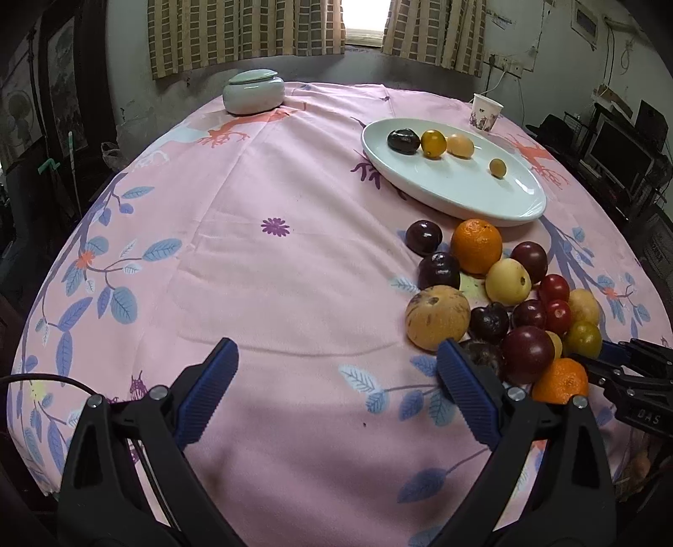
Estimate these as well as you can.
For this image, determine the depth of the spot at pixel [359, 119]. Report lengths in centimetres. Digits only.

42.4

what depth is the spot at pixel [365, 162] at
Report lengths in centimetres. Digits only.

29.2

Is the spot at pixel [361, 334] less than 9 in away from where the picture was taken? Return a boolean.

True

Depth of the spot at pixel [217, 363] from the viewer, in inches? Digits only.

3.6

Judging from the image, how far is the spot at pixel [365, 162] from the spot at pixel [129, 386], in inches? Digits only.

12.6

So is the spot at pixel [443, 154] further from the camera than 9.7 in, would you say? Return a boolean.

True

